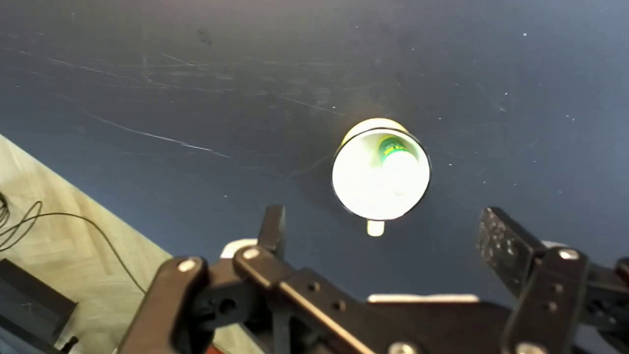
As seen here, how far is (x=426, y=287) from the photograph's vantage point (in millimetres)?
479

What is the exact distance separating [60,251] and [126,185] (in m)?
1.29

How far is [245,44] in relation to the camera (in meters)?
0.41

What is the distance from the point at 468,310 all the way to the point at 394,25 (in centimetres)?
35.4

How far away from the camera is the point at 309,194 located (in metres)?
0.46

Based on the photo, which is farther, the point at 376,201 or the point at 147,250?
the point at 147,250

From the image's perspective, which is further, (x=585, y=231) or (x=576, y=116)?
(x=585, y=231)

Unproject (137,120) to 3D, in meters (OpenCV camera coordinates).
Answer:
(-0.224, -0.073, 0.453)

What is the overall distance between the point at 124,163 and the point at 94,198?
0.249 feet

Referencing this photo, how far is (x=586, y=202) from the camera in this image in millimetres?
418

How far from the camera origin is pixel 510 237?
0.446 feet

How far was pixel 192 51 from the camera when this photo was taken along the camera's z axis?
41.8cm

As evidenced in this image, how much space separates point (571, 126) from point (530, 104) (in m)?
0.05

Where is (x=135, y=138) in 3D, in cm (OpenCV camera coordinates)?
(-23.0, -5.1, 46.1)

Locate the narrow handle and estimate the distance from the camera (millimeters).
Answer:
(376, 227), 382 millimeters

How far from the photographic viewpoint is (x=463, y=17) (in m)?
0.37

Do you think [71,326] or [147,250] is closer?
[147,250]

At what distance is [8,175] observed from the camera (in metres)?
1.38
